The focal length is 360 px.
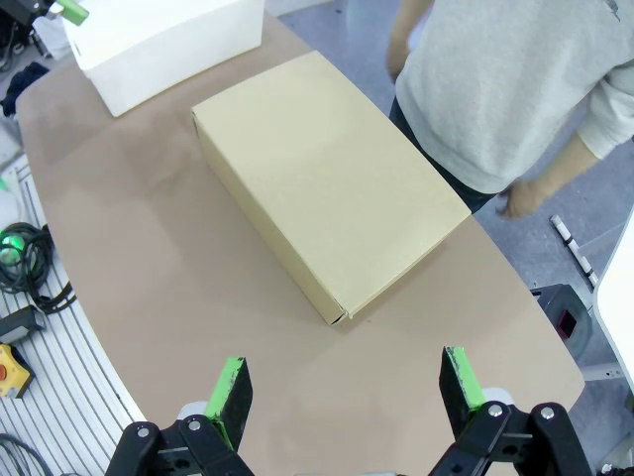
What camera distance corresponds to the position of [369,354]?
0.483m

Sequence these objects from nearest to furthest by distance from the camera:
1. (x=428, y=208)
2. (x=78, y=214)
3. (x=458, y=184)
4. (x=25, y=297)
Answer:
(x=428, y=208) → (x=78, y=214) → (x=25, y=297) → (x=458, y=184)

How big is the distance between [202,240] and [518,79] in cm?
55.0

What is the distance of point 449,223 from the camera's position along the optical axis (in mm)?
422

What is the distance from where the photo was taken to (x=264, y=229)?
0.466 metres

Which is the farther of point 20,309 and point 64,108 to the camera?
point 64,108

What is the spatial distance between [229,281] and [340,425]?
25.5cm

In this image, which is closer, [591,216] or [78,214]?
[78,214]

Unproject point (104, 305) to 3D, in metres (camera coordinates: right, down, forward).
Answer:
(-0.313, 0.087, 0.463)

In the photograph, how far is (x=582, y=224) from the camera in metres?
1.668

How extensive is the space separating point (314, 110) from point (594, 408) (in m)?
1.988

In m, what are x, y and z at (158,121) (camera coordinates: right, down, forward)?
(-0.281, -0.223, 0.570)

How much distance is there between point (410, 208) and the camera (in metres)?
0.423

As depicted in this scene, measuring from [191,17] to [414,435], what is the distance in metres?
0.729

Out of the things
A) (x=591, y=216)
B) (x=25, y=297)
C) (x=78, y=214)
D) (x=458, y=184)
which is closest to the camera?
(x=78, y=214)

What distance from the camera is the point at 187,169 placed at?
545 mm

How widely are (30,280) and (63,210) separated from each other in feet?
0.636

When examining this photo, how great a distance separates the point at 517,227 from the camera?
1597mm

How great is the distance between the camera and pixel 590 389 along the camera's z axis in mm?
1359

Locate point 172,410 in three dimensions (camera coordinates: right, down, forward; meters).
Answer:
(-0.196, 0.224, 0.431)

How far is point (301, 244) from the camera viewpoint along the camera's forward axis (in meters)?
0.396

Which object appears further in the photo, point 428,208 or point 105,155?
point 105,155

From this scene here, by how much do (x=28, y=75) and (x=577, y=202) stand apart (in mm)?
3477
